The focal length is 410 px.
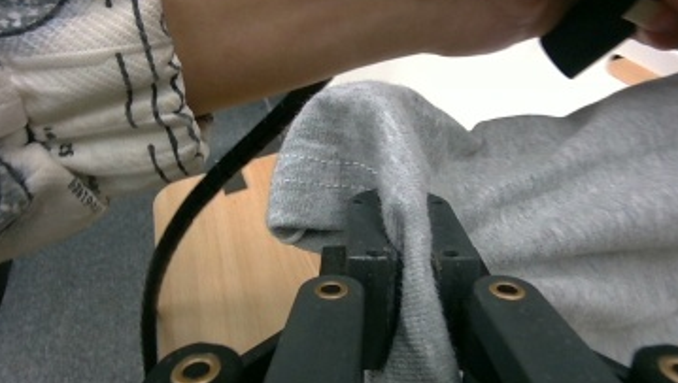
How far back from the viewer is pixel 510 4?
149 millimetres

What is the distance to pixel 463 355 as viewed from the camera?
7.5 cm

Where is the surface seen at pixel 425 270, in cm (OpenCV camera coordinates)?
(1.7, 1.6, 8.1)

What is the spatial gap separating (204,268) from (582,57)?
0.917 feet

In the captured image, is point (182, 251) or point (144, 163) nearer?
point (144, 163)

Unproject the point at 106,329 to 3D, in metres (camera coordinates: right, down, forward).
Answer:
(-0.546, 0.325, 0.980)

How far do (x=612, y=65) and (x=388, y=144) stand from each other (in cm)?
51.1

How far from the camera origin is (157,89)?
137mm

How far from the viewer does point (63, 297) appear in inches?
41.69

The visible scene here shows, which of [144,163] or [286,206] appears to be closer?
[286,206]

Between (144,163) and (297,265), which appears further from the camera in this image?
(297,265)

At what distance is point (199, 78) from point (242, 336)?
0.19 m

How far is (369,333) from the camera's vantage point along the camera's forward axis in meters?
0.08

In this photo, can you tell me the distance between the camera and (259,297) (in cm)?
29.5

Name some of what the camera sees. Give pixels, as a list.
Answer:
- sweater (565, 219)

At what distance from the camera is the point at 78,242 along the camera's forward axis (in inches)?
46.75

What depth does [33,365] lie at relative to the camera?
0.93 m

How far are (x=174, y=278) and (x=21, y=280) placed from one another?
3.538 feet
